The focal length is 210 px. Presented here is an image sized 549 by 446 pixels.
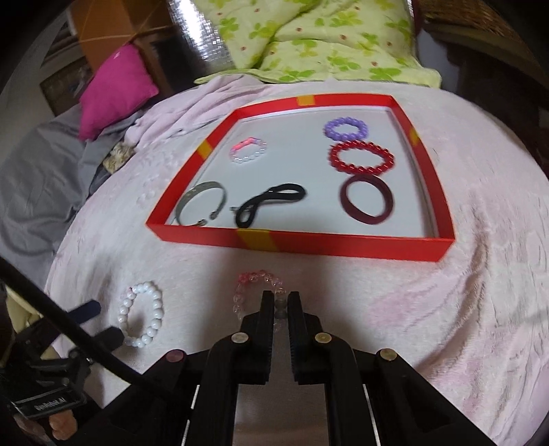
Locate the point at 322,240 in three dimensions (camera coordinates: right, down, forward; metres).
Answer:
(0.028, -0.001, 0.133)

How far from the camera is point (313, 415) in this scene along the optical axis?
0.094 m

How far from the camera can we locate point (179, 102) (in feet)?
1.526

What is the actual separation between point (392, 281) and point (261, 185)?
0.150 metres

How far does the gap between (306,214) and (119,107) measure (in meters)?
0.840

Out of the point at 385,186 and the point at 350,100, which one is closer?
the point at 385,186

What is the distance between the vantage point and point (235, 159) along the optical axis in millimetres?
250

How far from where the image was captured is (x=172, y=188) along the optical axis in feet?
0.717

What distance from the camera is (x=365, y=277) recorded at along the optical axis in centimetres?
13.4

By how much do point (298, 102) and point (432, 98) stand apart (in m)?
0.329

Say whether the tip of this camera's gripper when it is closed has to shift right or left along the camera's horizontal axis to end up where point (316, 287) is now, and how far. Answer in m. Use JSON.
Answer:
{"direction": "right", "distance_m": 0.025}

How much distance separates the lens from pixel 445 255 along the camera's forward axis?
0.406ft

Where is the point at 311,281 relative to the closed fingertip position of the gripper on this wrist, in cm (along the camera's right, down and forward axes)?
(2.2, -1.0, 1.4)

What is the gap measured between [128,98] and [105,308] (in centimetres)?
76.0

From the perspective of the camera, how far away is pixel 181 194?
230 mm

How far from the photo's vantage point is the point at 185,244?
0.197 meters

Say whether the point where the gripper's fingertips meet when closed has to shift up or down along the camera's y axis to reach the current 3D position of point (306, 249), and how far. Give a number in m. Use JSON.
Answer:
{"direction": "up", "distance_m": 0.031}

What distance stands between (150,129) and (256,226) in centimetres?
56.9

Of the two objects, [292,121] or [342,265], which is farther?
[292,121]

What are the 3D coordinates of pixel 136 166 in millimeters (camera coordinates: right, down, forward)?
(-341, -181, 400)

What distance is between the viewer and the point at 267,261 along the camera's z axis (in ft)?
0.527

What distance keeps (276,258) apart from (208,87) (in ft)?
1.720

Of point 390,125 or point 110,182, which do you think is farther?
point 110,182

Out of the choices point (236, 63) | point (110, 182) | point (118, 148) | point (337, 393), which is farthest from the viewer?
point (236, 63)

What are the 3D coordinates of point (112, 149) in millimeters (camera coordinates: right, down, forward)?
(-548, -306, 486)

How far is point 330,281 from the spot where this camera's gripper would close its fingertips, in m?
0.037

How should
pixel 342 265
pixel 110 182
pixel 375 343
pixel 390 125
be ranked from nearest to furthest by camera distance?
pixel 375 343 < pixel 342 265 < pixel 390 125 < pixel 110 182
